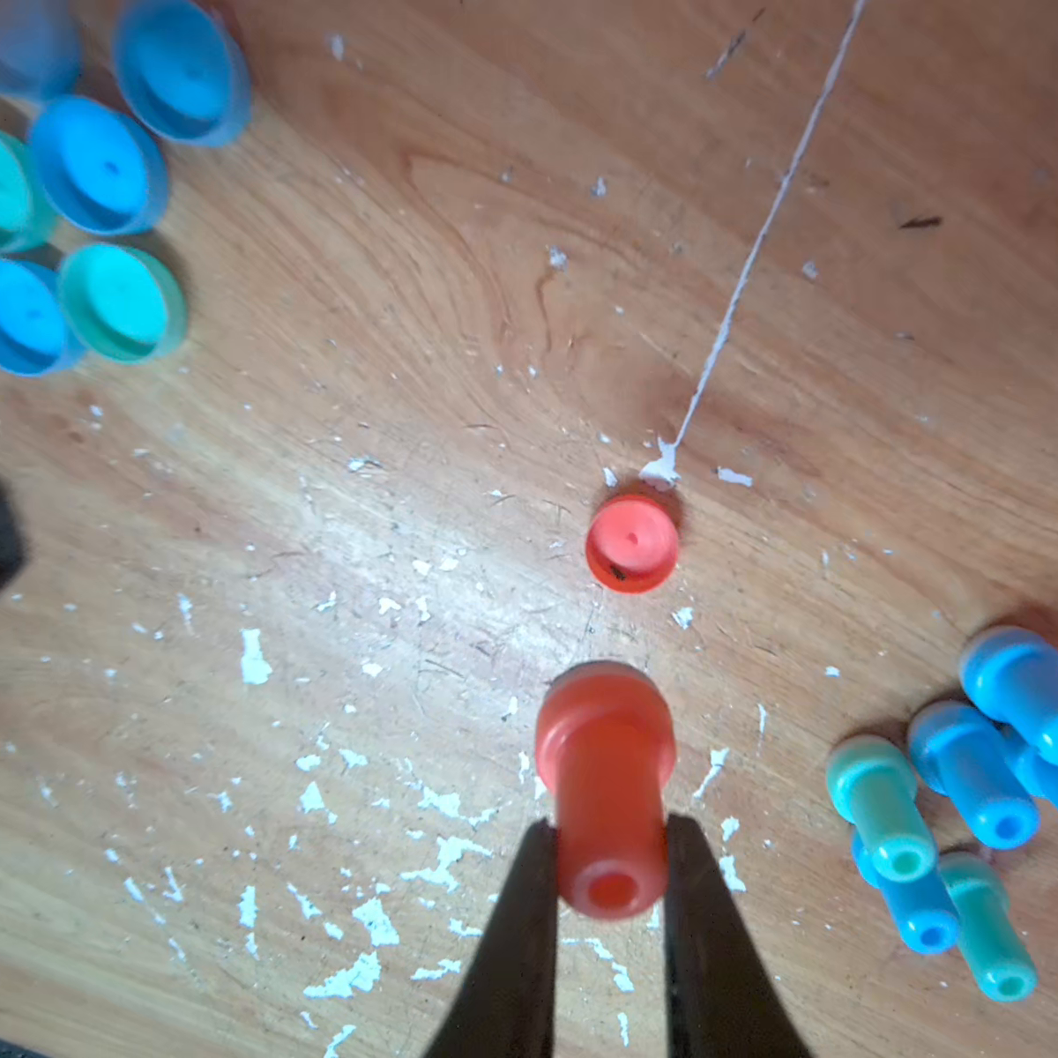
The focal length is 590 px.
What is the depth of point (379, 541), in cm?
17.3
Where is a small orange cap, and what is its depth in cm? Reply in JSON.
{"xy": [635, 538], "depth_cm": 16.9}
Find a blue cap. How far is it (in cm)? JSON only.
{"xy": [182, 75], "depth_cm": 13.5}
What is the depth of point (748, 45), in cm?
13.2
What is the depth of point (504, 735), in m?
0.196
